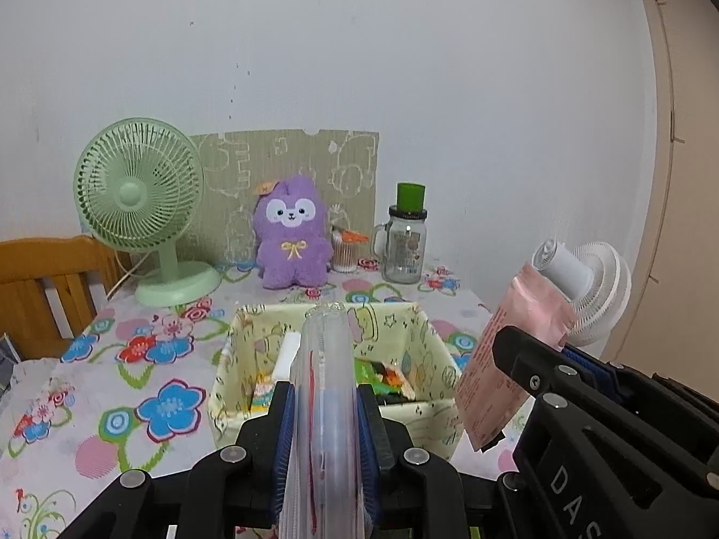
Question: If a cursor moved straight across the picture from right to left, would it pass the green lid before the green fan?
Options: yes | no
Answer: yes

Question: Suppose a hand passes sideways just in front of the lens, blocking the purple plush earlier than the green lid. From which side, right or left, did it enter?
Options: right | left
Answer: left

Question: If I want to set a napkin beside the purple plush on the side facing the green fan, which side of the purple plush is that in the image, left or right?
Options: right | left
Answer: left

